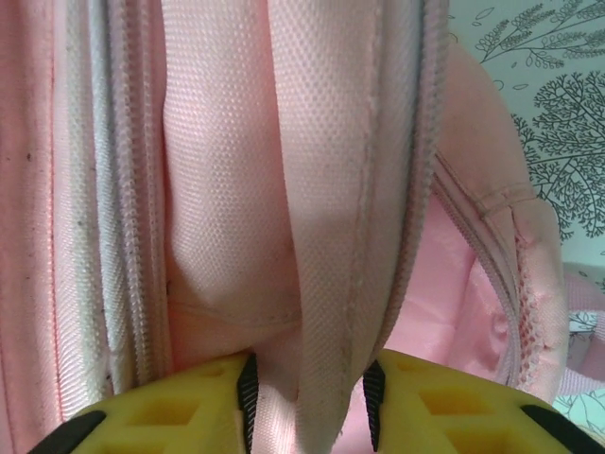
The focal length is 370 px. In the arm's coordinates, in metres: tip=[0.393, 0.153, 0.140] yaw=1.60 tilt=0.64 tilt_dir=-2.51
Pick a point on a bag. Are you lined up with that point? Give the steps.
Bag: at (217, 165)
Spot straight below the gripper: (309, 367)
Offset right in the picture ≈ -0.006 m
Offset up in the picture ≈ 0.046 m
Picture right, in the arm's axes = (cos(yaw), sin(yaw)) = (cos(1.60), sin(1.60)) = (-0.029, 1.000)
Picture up, in the arm's axes = (-sin(yaw), cos(yaw)) = (-1.000, -0.029)
Move = offset right × picture right + offset up × picture up = -0.006 × (-0.029, 1.000) + 0.046 × (-1.000, -0.029) = (-0.046, -0.007) m
Goal = tip + move = (0.393, 0.153) + (-0.046, -0.007) = (0.347, 0.146) m
Distance to move = √((-0.046)² + (-0.007)²) = 0.047 m
Lined up (within 0.02 m)? 0.047 ≥ 0.02, so no
